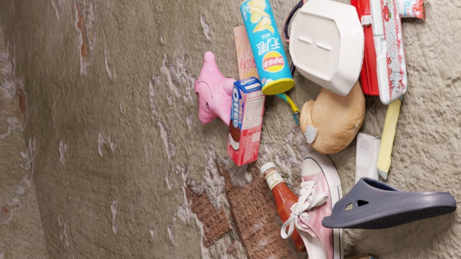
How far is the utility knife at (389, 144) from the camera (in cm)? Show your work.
Opposite edges: (396, 99), (382, 179)
Real size across the line of sight: about 14.5 cm
Size in the image = sqrt((396 - 382)^2 + (179 - 99)^2) = 81 px
Focal length: about 600 px
Distance = focal length * real size / size in the image = 600 * 14.5 / 81 = 107.4 cm
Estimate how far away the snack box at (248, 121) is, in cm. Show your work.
Opposite edges: (250, 77), (241, 166)
Real size across the line of sight: about 20.2 cm
Size in the image = sqrt((250 - 241)^2 + (166 - 77)^2) = 89 px
Distance = focal length * real size / size in the image = 600 * 20.2 / 89 = 136.2 cm
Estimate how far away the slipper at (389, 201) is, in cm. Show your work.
Opposite edges: (334, 204), (457, 207)
Real size across the line of sight: about 21.2 cm
Size in the image = sqrt((457 - 334)^2 + (207 - 204)^2) = 123 px
Distance = focal length * real size / size in the image = 600 * 21.2 / 123 = 103.4 cm
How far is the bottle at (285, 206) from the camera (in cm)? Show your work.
Opposite edges: (268, 162), (305, 251)
Real size across the line of sight: about 20.5 cm
Size in the image = sqrt((305 - 268)^2 + (251 - 162)^2) = 96 px
Distance = focal length * real size / size in the image = 600 * 20.5 / 96 = 128.1 cm
